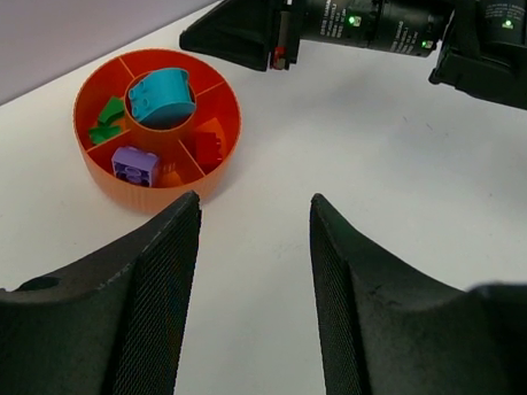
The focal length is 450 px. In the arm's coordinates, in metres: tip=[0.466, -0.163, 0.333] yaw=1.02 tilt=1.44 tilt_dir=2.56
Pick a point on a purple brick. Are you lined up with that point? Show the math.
Purple brick: pixel (132, 165)
Where the gripper would land if it went straight down: (175, 342)
Gap right in the picture ≈ -0.057 m
Gap up in the picture ≈ 0.108 m
Picture right, in the arm's axes = (cos(yaw), sin(yaw)) = (cos(1.02), sin(1.02)) = (0.523, 0.852)
Picture up, in the arm's axes = (-sin(yaw), cos(yaw)) = (-0.852, 0.523)
Move = gap right × picture right + gap up × picture up = -0.057 × (0.523, 0.852) + 0.108 × (-0.852, 0.523) = (-0.122, 0.008) m
Target = tip + move = (0.466, -0.163) + (-0.122, 0.008) = (0.344, -0.155) m
Length of the move = √((-0.122)² + 0.008²) = 0.122 m
Lined up (within 0.02 m)? 0.122 ≥ 0.02, so no
